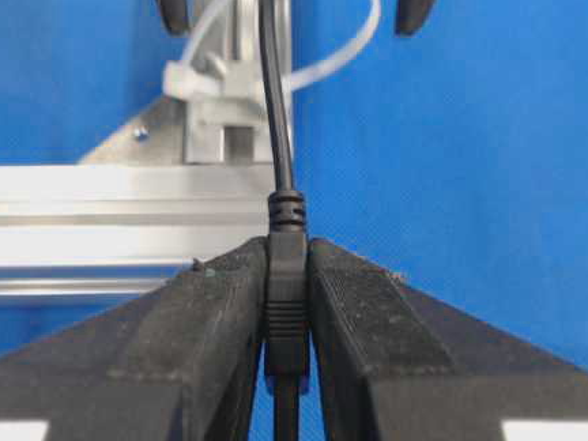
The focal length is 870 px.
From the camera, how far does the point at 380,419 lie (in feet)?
0.226

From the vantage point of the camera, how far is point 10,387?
7.2 cm

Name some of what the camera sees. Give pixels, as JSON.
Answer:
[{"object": "wire", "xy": [274, 113]}]

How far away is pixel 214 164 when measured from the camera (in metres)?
0.231

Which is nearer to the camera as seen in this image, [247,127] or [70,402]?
[70,402]

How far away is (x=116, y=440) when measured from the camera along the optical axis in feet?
0.217

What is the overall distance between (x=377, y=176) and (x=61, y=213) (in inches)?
3.72

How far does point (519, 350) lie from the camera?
0.270ft

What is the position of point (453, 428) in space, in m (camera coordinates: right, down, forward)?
(0.013, 0.016, 0.068)

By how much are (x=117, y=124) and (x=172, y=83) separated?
45 mm

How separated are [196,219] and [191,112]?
32 mm

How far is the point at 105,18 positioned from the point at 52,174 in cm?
8.0

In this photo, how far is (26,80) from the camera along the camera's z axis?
0.273 m

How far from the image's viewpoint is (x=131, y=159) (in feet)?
0.772

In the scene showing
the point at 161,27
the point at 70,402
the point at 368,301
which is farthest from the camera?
the point at 161,27

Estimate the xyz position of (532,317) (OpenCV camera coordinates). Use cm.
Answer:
(6.7, 2.7, 24.4)

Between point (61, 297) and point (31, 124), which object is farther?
point (31, 124)

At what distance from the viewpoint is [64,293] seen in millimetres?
234
